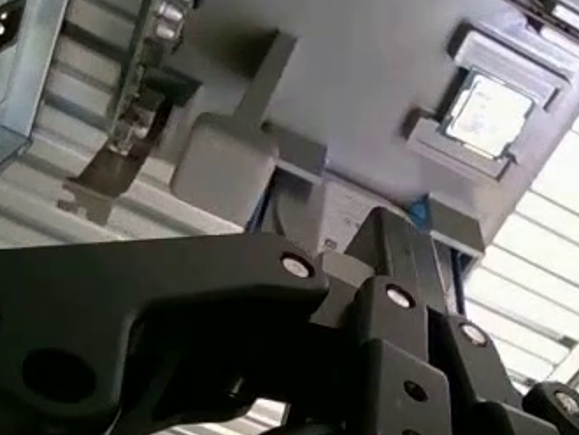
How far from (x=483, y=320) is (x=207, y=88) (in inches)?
8.35

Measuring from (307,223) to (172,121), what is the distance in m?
0.081

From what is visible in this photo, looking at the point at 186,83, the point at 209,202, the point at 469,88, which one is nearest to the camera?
the point at 209,202

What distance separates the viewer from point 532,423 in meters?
0.093

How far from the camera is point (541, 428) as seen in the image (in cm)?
9.3

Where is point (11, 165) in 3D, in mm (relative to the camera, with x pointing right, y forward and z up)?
(-153, 404, 28)

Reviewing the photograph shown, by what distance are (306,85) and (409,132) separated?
5.7 centimetres

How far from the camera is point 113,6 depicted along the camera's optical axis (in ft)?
1.165

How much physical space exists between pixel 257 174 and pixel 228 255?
0.410 ft

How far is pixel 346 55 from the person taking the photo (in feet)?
1.123

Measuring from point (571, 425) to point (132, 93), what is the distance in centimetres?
23.3

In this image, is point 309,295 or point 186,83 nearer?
point 309,295

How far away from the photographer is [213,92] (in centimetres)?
36.0

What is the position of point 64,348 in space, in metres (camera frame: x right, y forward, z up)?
(-0.024, 0.075, -0.014)

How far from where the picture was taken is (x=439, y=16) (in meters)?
0.328

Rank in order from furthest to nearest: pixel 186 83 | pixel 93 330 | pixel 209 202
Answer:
pixel 186 83, pixel 209 202, pixel 93 330

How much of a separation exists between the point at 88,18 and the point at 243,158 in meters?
0.176

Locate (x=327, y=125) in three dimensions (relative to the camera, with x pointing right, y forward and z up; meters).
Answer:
(0.020, 0.361, 0.047)

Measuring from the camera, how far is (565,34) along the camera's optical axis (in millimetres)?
305

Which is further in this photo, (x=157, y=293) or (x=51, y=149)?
(x=51, y=149)

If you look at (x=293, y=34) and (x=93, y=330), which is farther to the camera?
(x=293, y=34)

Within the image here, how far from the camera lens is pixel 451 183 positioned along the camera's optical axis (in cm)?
36.7

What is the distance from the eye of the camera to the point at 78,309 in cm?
8.1
